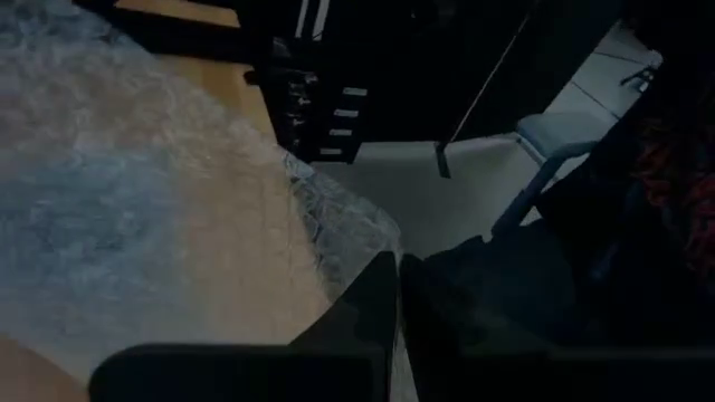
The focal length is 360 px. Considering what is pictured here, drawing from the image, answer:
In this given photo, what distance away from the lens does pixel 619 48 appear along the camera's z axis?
3.78m

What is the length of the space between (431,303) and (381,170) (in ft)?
5.17

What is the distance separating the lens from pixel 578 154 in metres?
0.66

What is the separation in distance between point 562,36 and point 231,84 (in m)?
1.75

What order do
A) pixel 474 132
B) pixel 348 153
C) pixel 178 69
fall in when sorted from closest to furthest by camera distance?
1. pixel 178 69
2. pixel 348 153
3. pixel 474 132

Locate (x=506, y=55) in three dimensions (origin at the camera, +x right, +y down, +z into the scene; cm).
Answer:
(65.5, -66.7, 160.8)

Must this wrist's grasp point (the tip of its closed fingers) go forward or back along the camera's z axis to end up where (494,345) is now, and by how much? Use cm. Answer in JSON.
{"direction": "back", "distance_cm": 5.4}

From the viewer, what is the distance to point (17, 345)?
0.754ft

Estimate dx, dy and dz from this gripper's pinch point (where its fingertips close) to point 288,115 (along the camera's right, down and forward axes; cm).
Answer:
(-14.0, -18.0, 54.6)

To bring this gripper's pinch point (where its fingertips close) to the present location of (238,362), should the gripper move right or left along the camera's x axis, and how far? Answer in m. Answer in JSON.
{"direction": "left", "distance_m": 0.022}

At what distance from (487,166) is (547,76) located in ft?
1.81

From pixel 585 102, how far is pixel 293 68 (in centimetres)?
283.9

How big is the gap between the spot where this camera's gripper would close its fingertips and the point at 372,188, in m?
1.44

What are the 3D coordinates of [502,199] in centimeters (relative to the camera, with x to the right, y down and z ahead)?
(71.1, -2.5, 180.9)

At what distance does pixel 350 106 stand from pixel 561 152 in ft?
1.25

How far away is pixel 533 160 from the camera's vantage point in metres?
2.18

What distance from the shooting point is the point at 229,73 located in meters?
0.51

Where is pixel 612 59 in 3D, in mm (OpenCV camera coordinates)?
(2569, -1472, 3639)

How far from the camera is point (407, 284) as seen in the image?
0.285 ft

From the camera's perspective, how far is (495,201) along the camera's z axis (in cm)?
178.5

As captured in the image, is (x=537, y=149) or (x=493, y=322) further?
(x=537, y=149)

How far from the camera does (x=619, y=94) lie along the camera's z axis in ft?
9.93

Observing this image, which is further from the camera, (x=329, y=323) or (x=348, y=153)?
(x=348, y=153)

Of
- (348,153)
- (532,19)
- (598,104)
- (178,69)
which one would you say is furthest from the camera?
(598,104)

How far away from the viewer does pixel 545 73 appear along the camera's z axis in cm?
183.7

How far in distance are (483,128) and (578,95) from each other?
1.33 meters

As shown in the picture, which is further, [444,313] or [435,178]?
[435,178]
